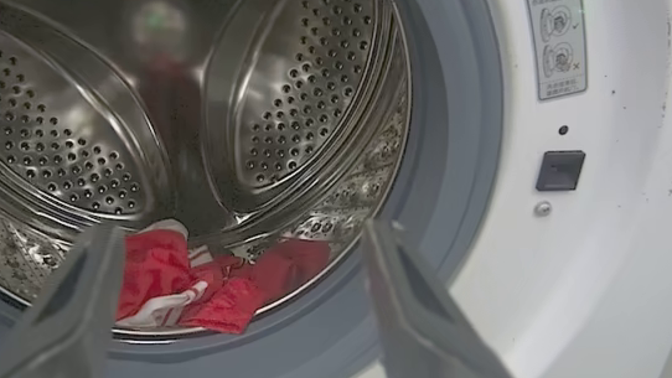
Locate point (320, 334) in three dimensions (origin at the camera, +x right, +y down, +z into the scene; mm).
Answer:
(-10, 89, 373)

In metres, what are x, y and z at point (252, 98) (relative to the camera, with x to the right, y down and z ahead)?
(-0.094, -0.100, 0.674)

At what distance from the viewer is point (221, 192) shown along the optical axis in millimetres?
716

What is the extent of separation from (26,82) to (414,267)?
2.073ft

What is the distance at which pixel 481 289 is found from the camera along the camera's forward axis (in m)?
0.36

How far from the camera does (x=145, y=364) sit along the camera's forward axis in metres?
0.38

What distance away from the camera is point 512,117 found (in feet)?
1.04

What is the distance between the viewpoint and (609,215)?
346 mm

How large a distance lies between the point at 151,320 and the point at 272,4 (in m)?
0.36

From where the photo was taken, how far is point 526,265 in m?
0.36

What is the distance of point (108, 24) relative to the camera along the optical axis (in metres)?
0.60

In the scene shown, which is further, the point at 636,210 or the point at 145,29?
the point at 145,29

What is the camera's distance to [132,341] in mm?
407

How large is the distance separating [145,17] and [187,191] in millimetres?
204

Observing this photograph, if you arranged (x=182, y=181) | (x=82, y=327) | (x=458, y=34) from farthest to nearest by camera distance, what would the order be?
1. (x=182, y=181)
2. (x=458, y=34)
3. (x=82, y=327)

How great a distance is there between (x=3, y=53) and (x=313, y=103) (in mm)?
335

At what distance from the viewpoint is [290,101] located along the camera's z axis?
687 mm

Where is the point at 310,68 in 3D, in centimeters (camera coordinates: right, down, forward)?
(-3.0, -13.2, 67.8)

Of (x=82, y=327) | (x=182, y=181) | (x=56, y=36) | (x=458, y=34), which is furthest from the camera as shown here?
(x=182, y=181)

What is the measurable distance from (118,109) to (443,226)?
1.420ft

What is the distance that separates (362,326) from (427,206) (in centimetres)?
7.8

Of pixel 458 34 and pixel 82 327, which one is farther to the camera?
pixel 458 34

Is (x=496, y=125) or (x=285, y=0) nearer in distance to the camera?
(x=496, y=125)
